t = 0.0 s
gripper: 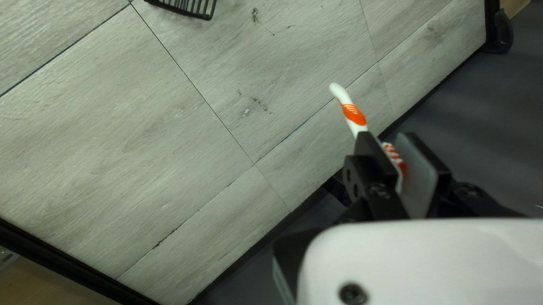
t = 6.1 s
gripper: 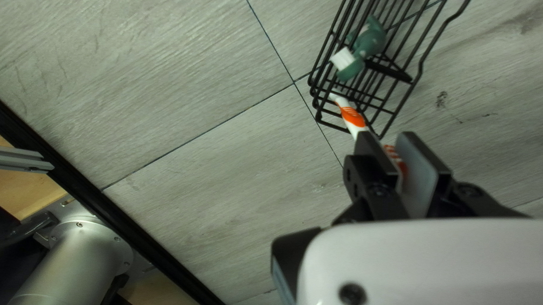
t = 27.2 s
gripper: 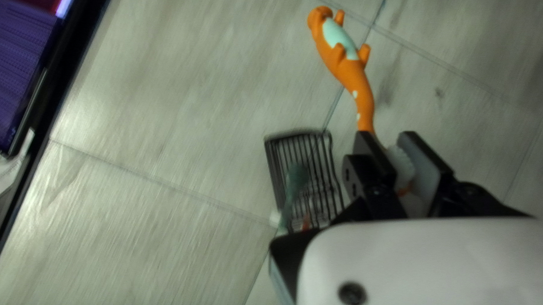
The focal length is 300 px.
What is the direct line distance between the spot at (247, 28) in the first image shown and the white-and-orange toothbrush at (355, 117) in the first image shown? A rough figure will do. That's roughly 298 mm.
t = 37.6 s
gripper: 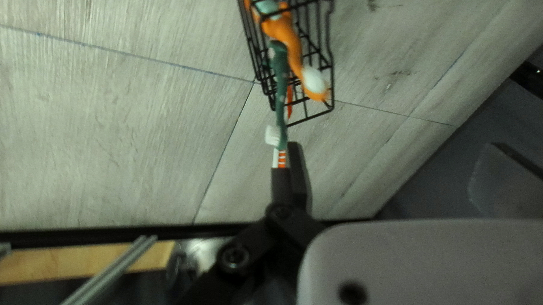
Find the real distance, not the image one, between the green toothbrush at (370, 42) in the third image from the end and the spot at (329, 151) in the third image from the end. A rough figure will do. Around 183 mm.
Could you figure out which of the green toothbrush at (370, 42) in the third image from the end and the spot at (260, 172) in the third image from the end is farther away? The spot at (260, 172) in the third image from the end is farther.
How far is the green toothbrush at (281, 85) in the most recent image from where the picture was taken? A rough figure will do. That's 248 mm.
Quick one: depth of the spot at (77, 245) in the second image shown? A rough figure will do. Close to 418 mm.
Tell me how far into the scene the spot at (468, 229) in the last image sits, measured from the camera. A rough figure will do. 81 mm or so.
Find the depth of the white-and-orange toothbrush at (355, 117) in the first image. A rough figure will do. Roughly 203 mm from the viewpoint.
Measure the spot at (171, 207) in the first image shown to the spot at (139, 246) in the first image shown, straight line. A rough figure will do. My estimate is 85 mm.
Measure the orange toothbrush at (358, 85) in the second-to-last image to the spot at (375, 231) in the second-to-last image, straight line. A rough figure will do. Just about 108 mm.
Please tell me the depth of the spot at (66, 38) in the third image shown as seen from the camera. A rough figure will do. Roughly 343 mm from the viewpoint.
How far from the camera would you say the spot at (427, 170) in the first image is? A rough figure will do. Roughly 125 mm from the viewpoint.
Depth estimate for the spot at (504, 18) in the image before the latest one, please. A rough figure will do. That's 436 mm.
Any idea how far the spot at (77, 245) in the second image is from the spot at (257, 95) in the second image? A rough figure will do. 324 mm
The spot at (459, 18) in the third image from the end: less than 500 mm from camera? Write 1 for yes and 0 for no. 1
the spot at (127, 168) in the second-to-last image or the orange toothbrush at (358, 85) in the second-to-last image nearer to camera The orange toothbrush at (358, 85) in the second-to-last image.
